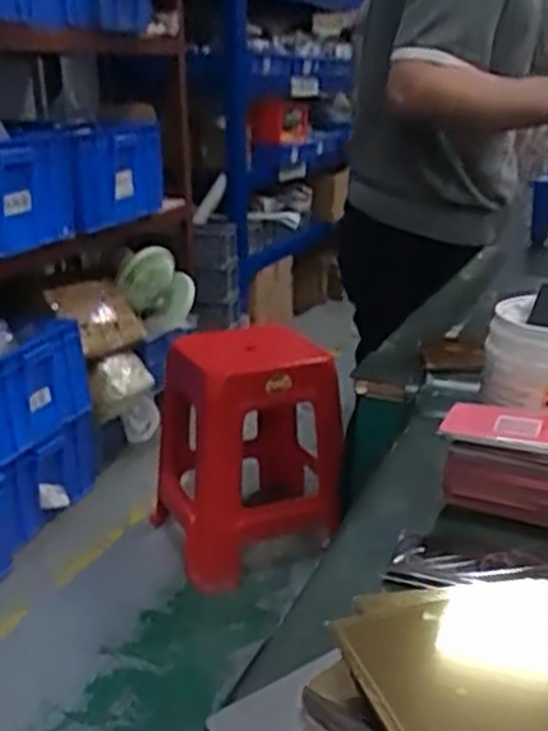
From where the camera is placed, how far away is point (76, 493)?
6.670 feet

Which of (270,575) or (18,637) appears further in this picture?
(270,575)

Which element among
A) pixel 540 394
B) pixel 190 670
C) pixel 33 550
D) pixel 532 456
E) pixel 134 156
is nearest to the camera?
pixel 532 456

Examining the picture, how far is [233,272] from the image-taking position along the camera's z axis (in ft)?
8.797

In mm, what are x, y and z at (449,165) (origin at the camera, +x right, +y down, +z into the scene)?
(242, -274, 1186)

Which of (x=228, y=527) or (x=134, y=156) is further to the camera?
(x=134, y=156)

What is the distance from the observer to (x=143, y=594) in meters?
1.668

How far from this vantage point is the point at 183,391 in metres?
1.796

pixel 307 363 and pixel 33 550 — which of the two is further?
pixel 33 550

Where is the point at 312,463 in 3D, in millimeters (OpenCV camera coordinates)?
(95, 247, 2039)

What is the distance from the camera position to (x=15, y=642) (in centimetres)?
151.2

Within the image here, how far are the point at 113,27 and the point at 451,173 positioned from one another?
1.080 meters

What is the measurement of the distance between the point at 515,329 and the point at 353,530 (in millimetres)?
164

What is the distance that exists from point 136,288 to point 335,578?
6.578 feet

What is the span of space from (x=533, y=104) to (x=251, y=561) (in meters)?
1.111

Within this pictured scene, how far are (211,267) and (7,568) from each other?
118.2cm

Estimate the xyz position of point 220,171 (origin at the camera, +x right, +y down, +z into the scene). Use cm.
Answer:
(-18.6, -65.3, 288.4)

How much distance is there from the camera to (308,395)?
1.721 m

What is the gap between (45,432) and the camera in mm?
1878

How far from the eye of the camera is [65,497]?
2.004 m

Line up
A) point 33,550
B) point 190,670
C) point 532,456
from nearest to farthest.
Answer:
point 532,456 → point 190,670 → point 33,550

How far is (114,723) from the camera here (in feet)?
4.274

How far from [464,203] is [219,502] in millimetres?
798
